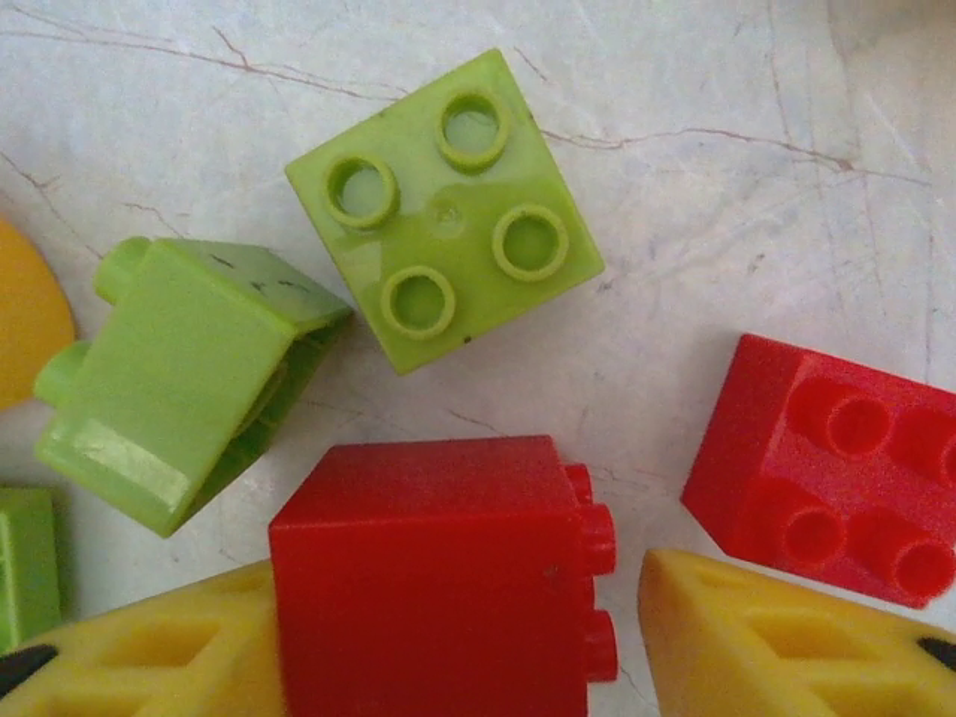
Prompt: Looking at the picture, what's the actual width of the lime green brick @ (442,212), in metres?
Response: About 0.031 metres.

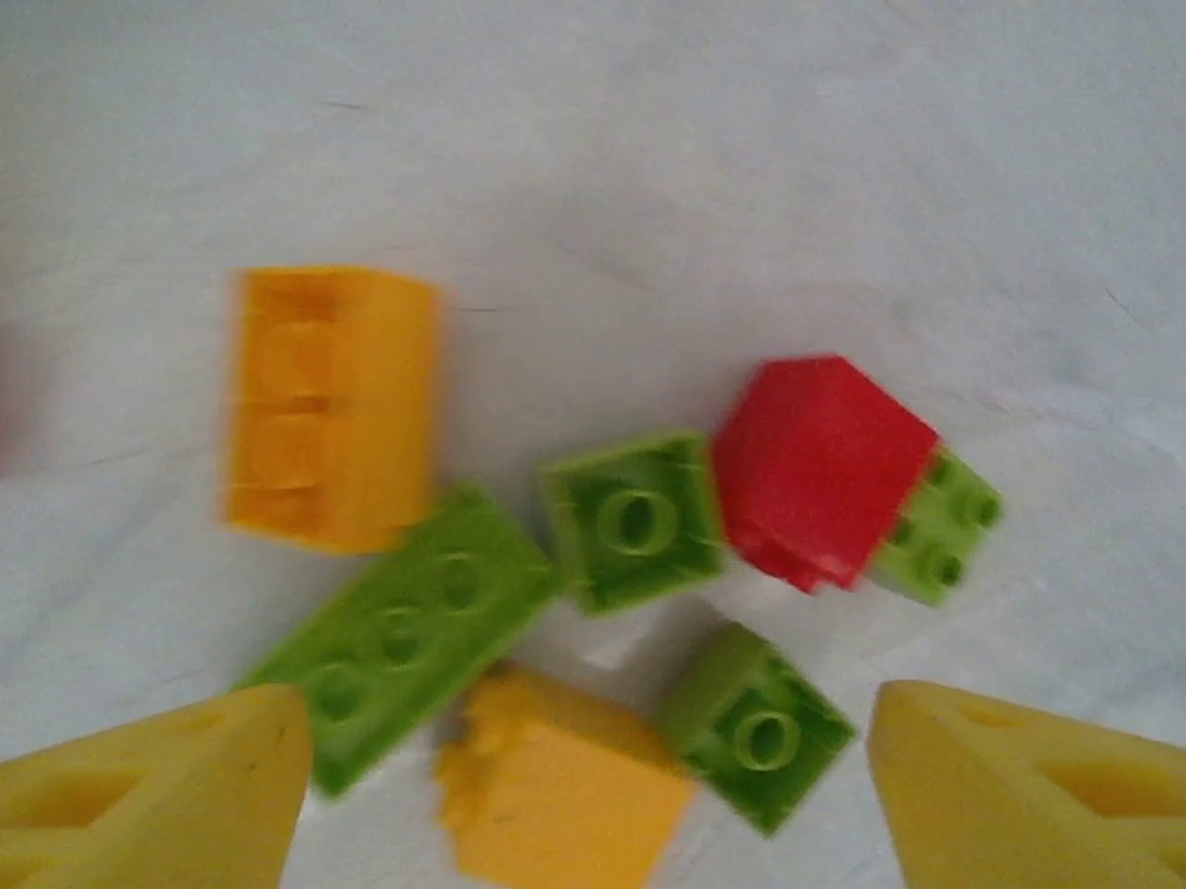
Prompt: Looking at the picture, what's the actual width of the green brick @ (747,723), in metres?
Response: About 0.036 metres.

